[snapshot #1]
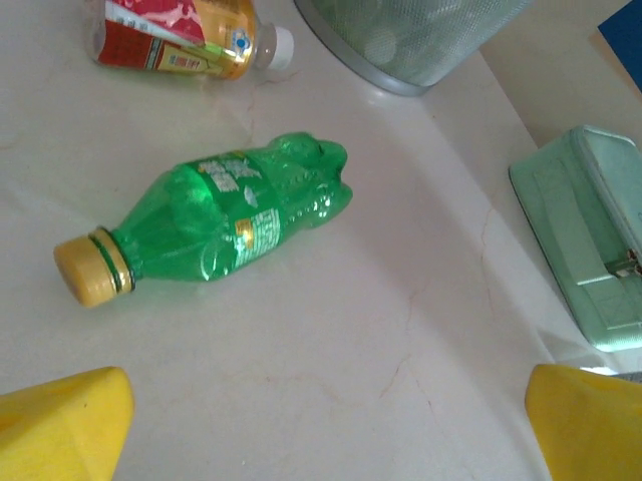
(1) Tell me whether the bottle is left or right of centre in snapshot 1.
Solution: left
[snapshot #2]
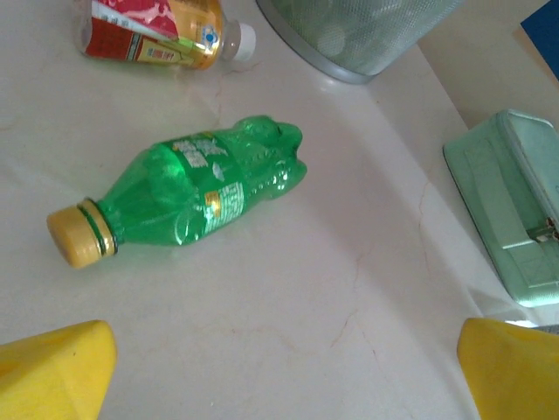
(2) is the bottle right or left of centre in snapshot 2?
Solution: left
